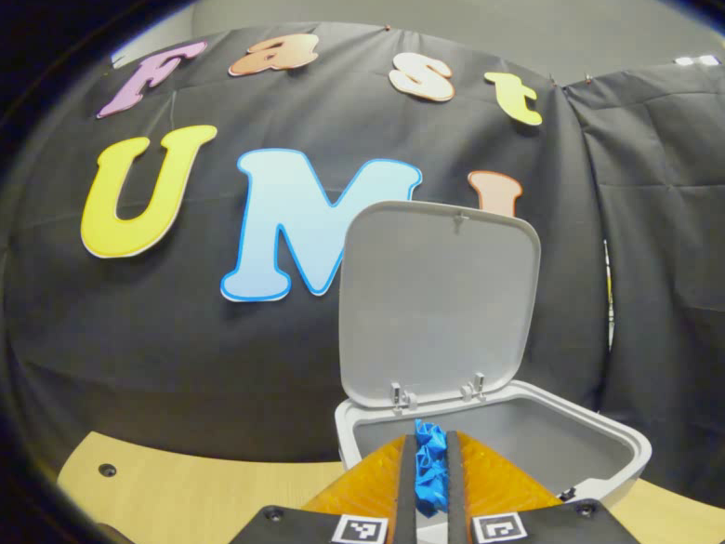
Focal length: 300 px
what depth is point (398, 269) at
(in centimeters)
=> 26.9
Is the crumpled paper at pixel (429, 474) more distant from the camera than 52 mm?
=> yep
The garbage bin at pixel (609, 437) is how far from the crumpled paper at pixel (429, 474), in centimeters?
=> 18.9
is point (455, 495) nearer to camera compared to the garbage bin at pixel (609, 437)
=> yep
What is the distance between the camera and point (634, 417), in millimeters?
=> 475
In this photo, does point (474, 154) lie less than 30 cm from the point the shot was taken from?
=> nope
